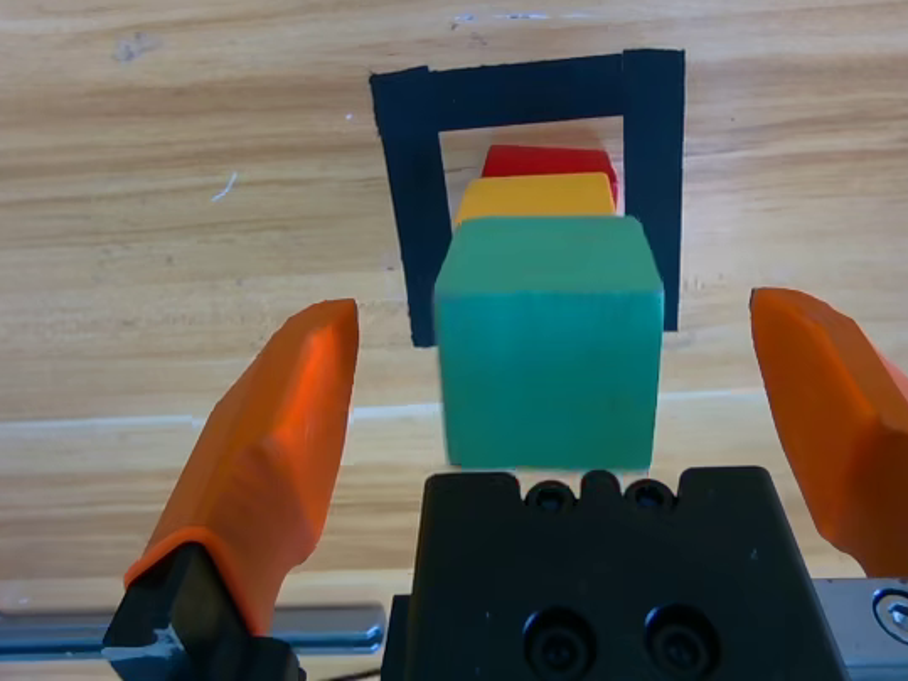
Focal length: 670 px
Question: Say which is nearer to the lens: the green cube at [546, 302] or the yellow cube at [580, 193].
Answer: the green cube

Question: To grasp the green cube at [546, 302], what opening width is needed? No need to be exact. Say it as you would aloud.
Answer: thirty-nine millimetres

